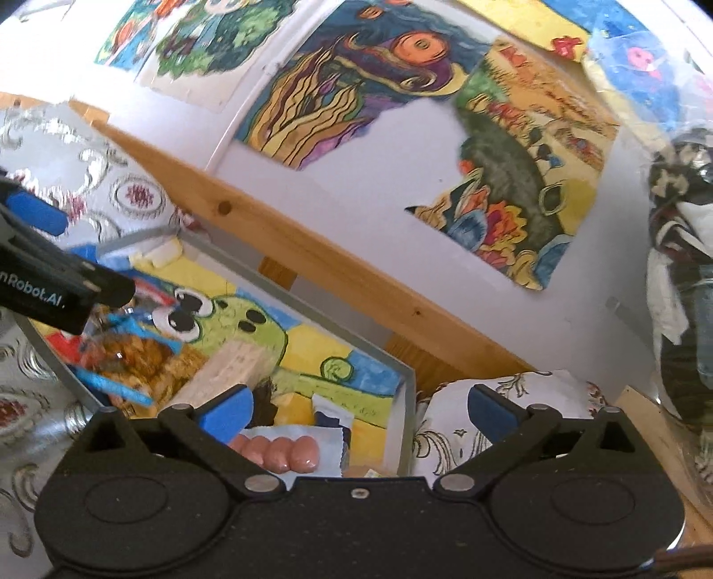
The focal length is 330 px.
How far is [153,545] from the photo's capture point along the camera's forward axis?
3.1cm

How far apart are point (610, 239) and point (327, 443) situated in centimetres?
51.9

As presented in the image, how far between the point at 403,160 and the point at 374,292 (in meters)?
0.198

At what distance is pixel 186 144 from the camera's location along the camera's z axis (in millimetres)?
451

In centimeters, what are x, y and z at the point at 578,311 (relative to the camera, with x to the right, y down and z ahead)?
(34.8, 0.7, 45.0)

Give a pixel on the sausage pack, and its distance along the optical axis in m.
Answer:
[279,450], 0.190 m

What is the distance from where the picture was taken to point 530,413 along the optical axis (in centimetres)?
9.1

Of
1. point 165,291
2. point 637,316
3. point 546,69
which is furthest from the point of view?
point 637,316

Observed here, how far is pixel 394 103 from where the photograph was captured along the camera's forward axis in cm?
42.0

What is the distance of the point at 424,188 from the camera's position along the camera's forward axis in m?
0.442

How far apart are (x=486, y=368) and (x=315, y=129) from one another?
410mm

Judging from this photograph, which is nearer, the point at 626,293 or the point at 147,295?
the point at 147,295

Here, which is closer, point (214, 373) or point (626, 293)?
point (214, 373)

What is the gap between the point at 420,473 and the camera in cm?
22.6

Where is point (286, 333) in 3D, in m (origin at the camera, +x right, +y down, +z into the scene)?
(-0.082, 0.029, 0.363)

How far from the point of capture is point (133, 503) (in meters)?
0.039

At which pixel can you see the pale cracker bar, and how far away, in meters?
(227, 369), 0.235 meters

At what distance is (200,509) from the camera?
0.042m

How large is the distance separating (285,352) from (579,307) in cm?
44.3
